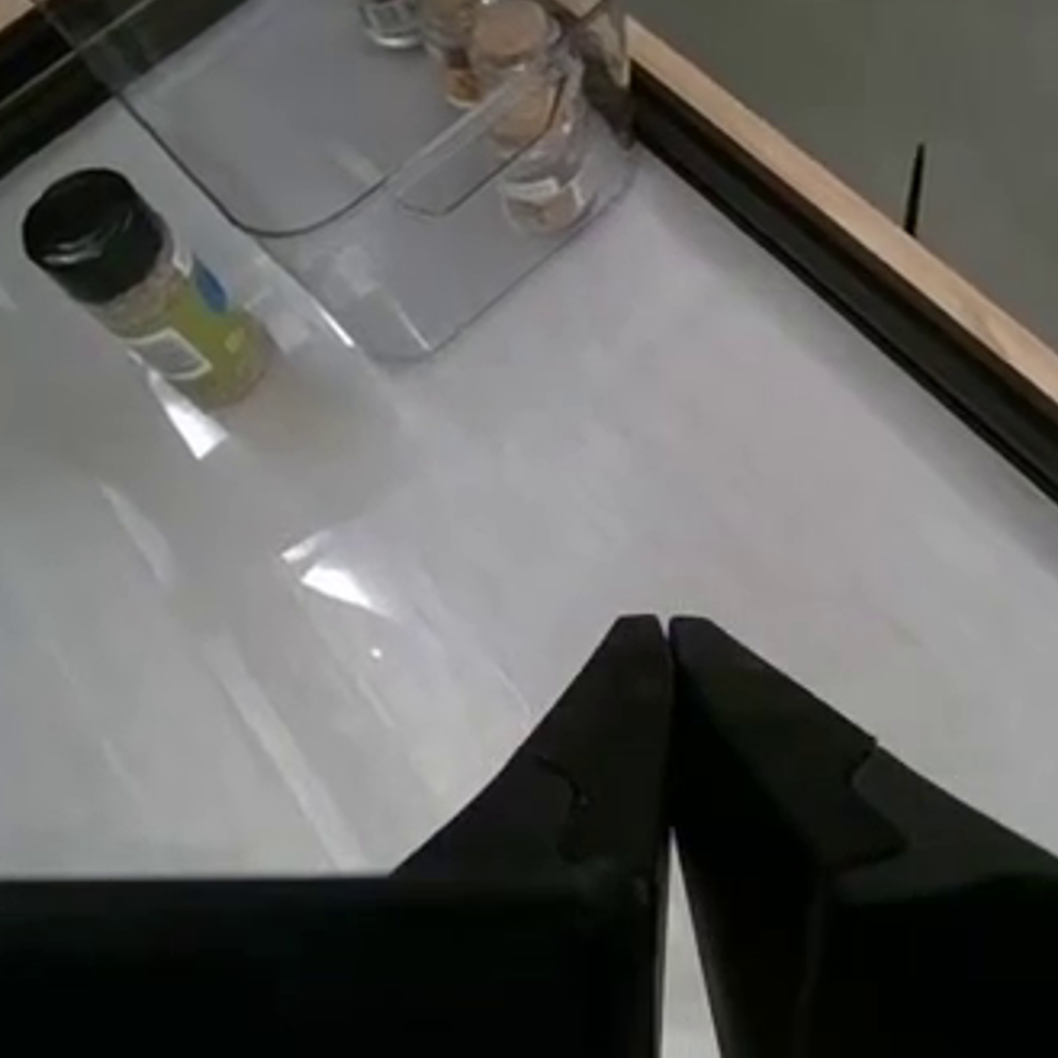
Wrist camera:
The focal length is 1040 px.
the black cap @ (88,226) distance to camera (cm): 36.0
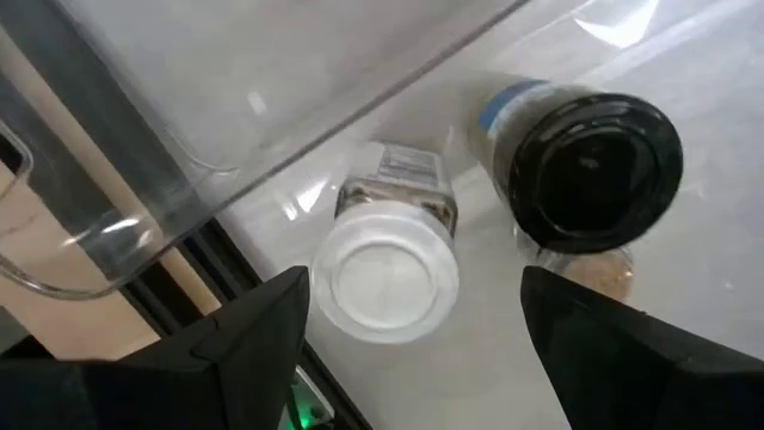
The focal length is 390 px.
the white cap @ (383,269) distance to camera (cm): 10.3
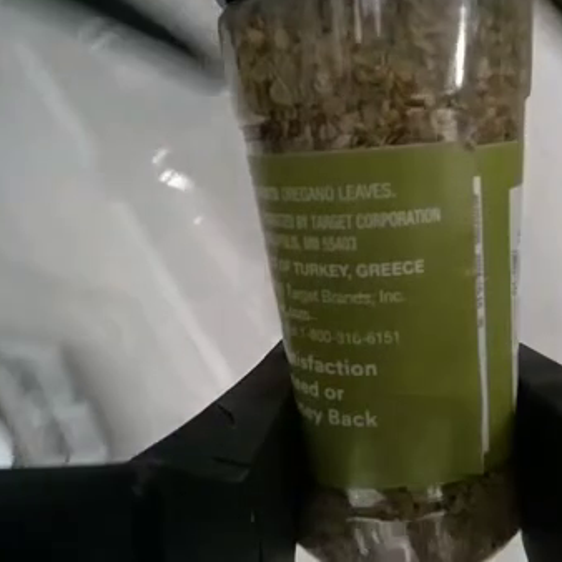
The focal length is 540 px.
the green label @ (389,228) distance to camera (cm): 6.5
